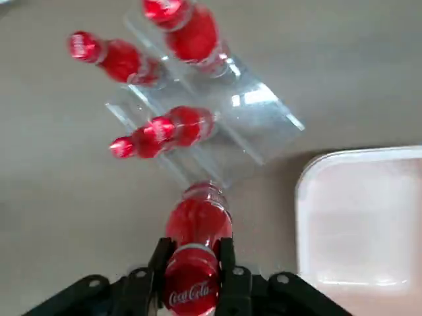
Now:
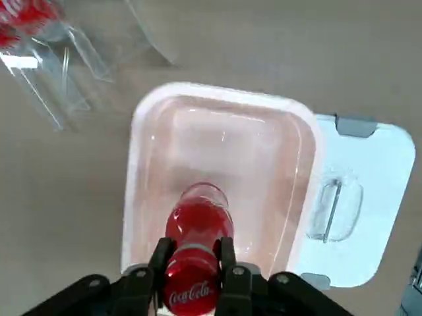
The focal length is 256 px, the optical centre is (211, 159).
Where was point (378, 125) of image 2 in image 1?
out of view
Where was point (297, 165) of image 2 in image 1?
out of view
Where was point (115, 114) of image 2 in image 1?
[250, 179]
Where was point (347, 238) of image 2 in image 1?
out of view
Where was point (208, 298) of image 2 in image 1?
moved
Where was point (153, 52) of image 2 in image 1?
[275, 120]
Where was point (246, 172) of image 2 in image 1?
[387, 206]
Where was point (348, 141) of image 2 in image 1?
out of view
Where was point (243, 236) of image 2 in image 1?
[399, 270]
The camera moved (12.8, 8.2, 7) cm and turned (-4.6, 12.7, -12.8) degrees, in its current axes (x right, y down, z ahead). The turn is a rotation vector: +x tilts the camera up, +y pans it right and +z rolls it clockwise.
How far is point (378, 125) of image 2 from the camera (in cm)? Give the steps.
Same point in image 1: out of view, so can't triangulate
Depth ≈ 43.1 cm
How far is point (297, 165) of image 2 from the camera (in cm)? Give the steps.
Same point in image 1: out of view, so can't triangulate
Depth ≈ 36.2 cm
